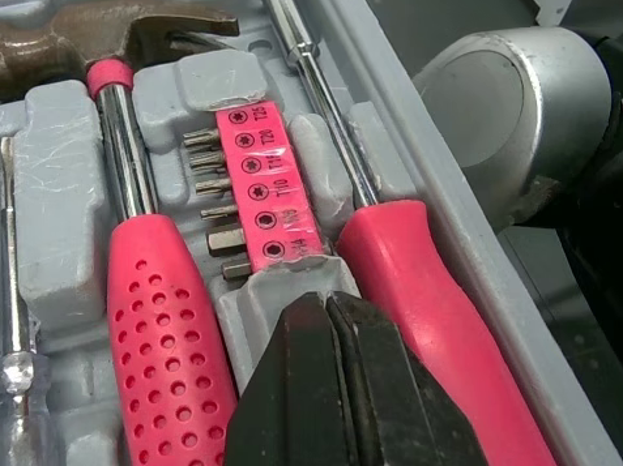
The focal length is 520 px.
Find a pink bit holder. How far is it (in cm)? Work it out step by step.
Location: (260, 179)
Endpoints: (233, 192), (300, 174)
Size in the image = sqrt((300 - 233)**2 + (192 - 174)**2) = 69 px
True size ~ 1.6 cm
Depth = focal length * true size / size in the image = 520 * 1.6 / 69 = 12.1 cm
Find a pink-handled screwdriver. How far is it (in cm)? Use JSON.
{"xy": [438, 334], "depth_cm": 9.2}
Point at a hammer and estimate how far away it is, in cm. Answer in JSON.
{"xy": [143, 334], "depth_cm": 9.6}
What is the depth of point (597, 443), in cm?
8.7
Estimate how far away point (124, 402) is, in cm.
9.3
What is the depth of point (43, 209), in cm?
11.0
